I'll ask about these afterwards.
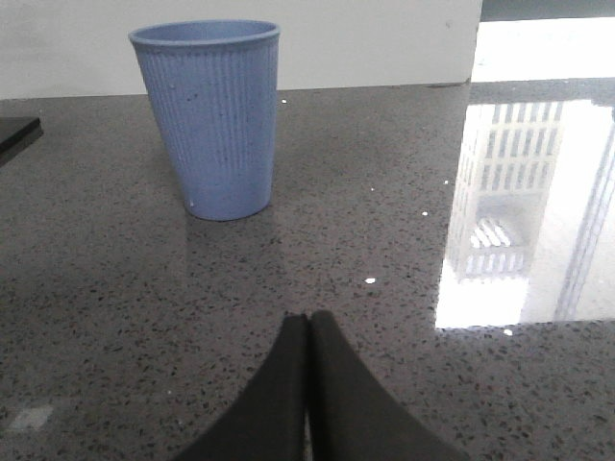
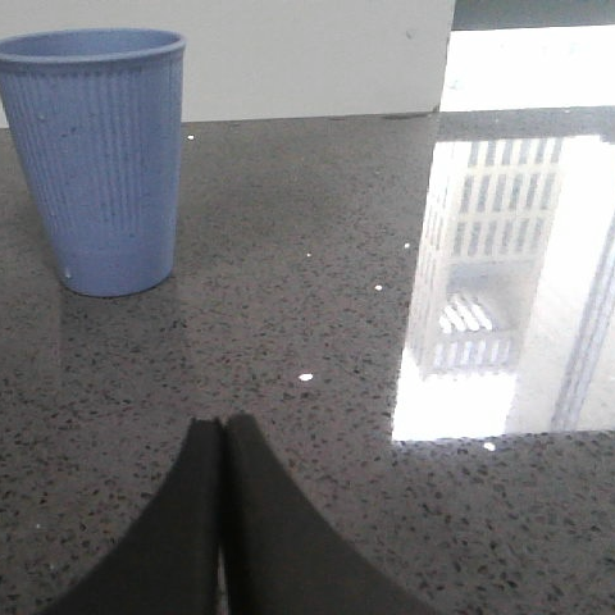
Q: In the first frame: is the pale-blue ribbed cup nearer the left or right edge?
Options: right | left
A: left
